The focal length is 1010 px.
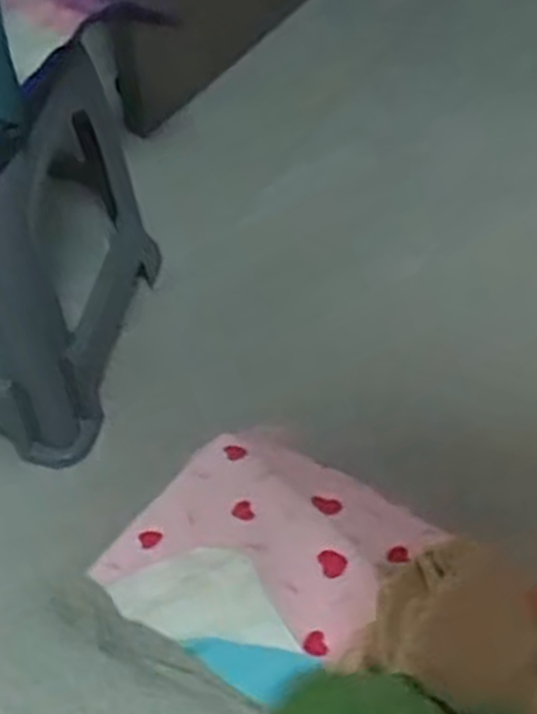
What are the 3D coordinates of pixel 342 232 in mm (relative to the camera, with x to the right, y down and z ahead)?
(108, -182, 1593)

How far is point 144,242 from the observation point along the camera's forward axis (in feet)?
4.74

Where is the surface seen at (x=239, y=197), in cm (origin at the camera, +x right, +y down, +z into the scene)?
(-4.5, -23.1, 154.5)

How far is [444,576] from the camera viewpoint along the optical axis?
0.70 metres

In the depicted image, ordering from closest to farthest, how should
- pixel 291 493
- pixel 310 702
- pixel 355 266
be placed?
pixel 310 702 < pixel 291 493 < pixel 355 266

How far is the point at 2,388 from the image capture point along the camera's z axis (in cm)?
119.4

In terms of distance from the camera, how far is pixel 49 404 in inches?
50.48

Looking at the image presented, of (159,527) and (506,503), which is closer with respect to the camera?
(159,527)

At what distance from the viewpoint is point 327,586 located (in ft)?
2.37

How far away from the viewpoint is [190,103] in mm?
1611

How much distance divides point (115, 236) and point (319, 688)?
95.4 centimetres

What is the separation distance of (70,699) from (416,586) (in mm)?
254

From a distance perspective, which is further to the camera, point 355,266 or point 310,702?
point 355,266

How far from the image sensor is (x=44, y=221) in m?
1.34

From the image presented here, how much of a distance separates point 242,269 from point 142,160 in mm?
213

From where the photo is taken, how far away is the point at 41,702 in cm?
58.8

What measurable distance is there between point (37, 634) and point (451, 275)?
3.720 feet

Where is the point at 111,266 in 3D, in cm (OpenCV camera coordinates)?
(-21.7, -12.2, 140.7)

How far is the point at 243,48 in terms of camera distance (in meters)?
1.75

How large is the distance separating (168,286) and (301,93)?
0.39 metres

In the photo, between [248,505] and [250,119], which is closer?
[248,505]

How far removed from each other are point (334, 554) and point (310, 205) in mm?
932

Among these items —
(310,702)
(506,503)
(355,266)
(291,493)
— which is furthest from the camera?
(355,266)
